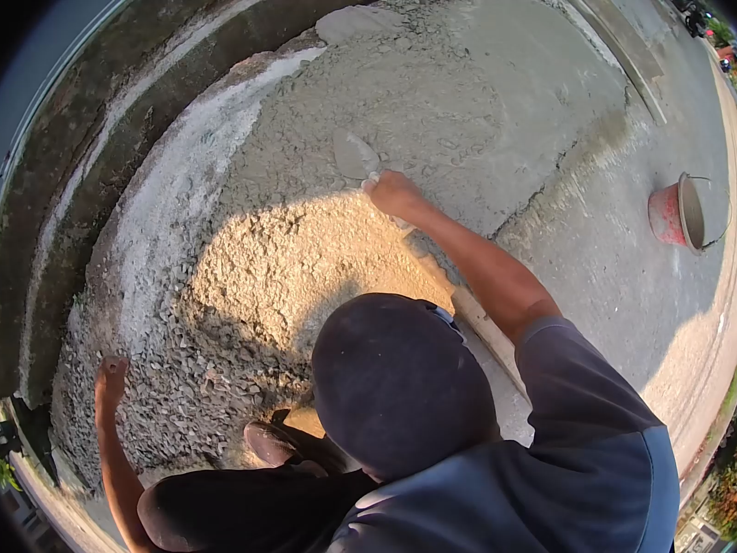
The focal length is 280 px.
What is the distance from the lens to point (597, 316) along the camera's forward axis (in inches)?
23.81

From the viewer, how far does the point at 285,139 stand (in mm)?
566

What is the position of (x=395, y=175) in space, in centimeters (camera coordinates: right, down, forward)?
(4.3, -17.1, 45.7)

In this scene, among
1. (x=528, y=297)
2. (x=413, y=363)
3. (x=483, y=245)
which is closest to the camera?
(x=413, y=363)

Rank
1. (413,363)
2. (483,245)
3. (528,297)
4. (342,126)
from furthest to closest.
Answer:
(342,126), (483,245), (528,297), (413,363)

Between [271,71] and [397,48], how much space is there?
0.344m

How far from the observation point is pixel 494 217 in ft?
1.939

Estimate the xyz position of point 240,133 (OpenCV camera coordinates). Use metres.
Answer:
(-0.332, -0.368, 0.604)

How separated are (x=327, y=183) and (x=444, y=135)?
0.927 ft

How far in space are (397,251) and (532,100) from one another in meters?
0.589

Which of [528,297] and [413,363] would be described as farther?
[528,297]

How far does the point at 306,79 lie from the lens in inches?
22.30

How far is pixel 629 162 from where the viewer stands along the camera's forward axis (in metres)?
0.589

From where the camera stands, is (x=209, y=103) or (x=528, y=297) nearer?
(x=528, y=297)

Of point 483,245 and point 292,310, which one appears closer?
point 483,245

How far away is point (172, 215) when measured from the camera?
0.604 m

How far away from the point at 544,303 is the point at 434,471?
0.838 feet

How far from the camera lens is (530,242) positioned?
0.589 m

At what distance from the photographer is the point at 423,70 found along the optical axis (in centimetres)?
56.3

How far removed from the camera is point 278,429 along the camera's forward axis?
0.568 metres

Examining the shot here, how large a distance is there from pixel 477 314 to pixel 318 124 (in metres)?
0.536

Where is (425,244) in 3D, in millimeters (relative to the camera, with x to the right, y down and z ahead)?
(107, -61, 523)

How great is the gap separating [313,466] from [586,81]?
138.6 cm
